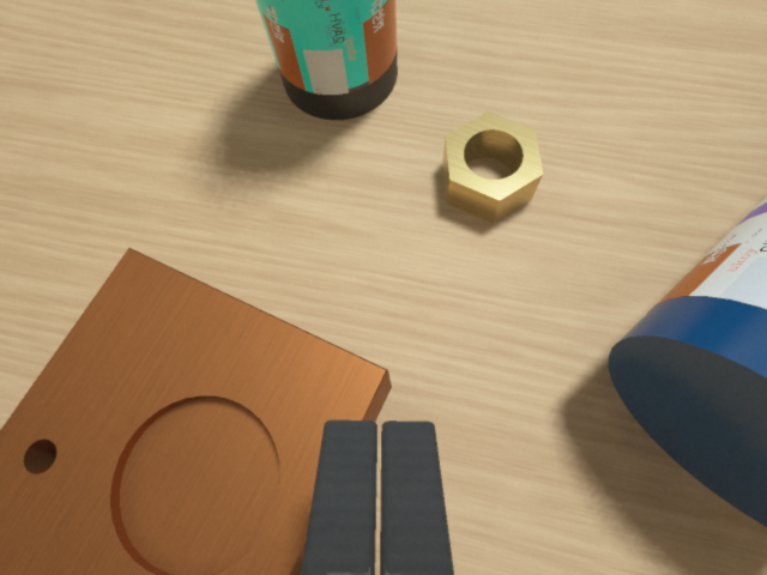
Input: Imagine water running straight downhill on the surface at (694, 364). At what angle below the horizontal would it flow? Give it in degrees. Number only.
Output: 90
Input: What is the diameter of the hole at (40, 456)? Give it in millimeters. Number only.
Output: 9
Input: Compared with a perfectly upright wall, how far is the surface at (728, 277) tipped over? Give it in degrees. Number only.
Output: 32
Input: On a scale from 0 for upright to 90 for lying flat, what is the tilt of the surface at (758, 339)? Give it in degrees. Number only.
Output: 54
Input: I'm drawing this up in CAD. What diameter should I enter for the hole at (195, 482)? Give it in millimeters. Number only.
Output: 45
